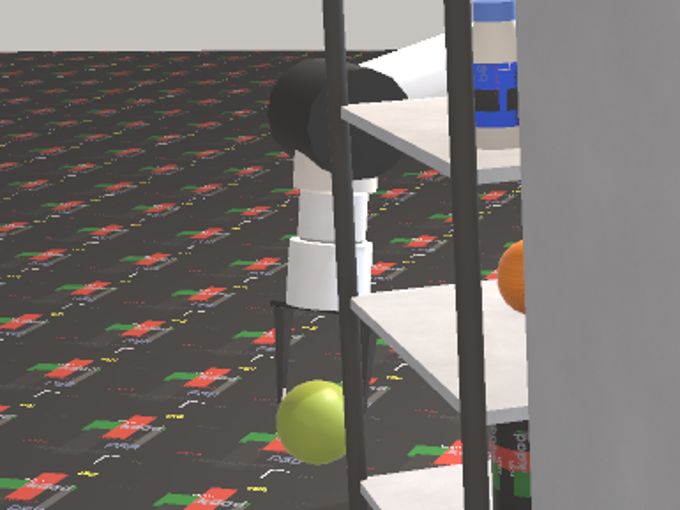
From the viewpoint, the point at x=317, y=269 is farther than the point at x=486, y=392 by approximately 1.6 feet.
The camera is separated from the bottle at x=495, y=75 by 3.9 feet.
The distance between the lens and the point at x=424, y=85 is 5.6 feet.
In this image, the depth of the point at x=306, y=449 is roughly 5.6 feet.
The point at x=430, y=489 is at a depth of 4.9 feet.
